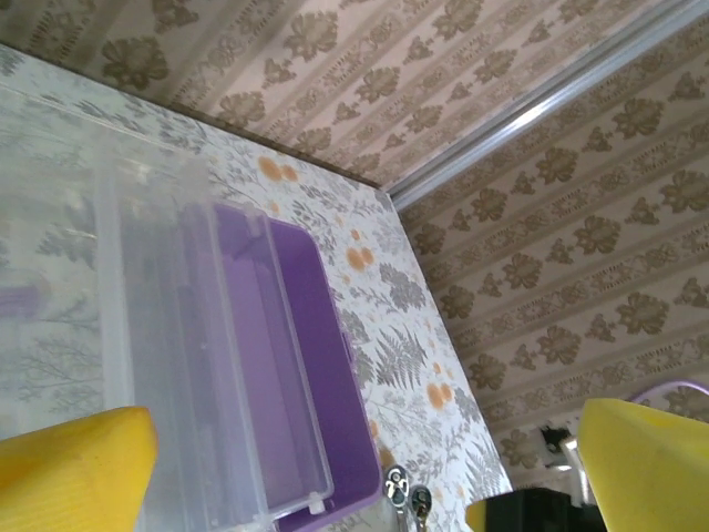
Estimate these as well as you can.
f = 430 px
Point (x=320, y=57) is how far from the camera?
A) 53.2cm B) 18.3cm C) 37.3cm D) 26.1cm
A
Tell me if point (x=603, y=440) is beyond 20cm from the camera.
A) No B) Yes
A
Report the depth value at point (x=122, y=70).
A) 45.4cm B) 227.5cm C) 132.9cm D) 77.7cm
A
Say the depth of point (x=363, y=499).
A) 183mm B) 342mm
B
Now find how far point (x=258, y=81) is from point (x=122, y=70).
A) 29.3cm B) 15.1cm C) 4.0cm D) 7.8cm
B
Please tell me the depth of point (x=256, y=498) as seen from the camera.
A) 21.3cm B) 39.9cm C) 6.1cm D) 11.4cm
A
